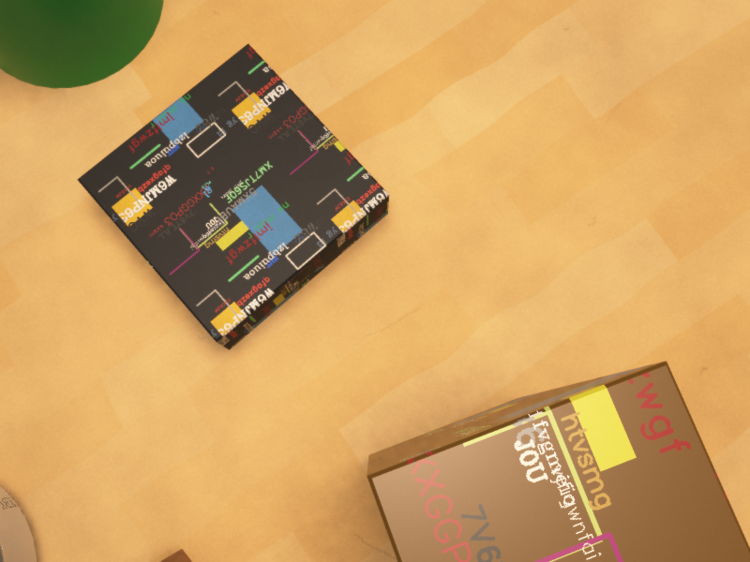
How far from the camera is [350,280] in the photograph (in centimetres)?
32.1

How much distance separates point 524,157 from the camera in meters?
0.331

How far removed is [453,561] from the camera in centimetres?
14.7

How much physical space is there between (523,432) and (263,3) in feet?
0.848

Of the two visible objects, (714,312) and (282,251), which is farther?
(714,312)

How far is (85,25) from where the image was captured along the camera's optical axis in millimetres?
300

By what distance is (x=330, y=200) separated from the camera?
11.73 inches

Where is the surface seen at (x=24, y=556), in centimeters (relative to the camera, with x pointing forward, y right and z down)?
(28.5, -12.8, 10.1)

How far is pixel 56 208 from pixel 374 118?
0.457 ft

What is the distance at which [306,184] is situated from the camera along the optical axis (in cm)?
29.9

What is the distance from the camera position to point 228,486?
30.4cm

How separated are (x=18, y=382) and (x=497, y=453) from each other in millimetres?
232

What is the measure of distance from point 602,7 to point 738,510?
219 mm

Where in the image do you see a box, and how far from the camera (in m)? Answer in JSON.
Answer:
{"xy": [236, 196], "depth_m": 0.298}

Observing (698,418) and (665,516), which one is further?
(698,418)

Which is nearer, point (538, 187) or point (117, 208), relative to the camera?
point (117, 208)

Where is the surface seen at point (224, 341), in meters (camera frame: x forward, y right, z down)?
(0.296, -0.057, 0.023)

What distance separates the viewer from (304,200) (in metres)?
0.298
